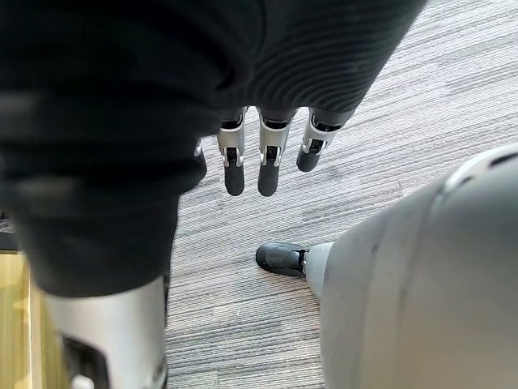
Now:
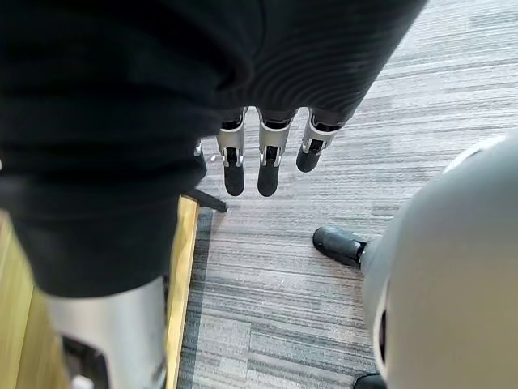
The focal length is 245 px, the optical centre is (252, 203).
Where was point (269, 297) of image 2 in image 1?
[228, 334]
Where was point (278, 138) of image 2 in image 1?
on the gripper
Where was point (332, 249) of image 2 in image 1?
[276, 265]
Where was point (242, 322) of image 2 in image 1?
[207, 373]
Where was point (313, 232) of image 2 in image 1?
[255, 253]
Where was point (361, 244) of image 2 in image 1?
[300, 252]
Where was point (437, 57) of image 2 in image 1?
hidden
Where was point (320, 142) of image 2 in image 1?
on the gripper
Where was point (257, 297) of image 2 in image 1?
[217, 339]
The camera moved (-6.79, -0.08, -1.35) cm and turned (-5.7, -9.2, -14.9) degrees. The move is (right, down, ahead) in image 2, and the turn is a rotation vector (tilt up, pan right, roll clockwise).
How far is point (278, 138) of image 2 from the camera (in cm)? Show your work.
Match in image 1: it moves with the camera, so can't triangulate
Depth by eye ≈ 13.1 cm
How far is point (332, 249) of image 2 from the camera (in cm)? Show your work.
Match in image 1: (276, 265)
Lens distortion: small
Corrected for the turn = (276, 265) rotated by (5.7, 9.2, 14.9) degrees = (301, 250)
Parallax in x = 301 − 332 = -31 px
Pixels from centre = 301 − 252 = 49 px
Depth = (focal length × move right − pixels from centre × move ahead) ÷ parallax = (245 × (-6.79) − 49 × (-1.35)) ÷ (-31) = (-1663.55 − (-66.15)) ÷ (-31) = -1597.4 ÷ (-31) = 51.5 cm
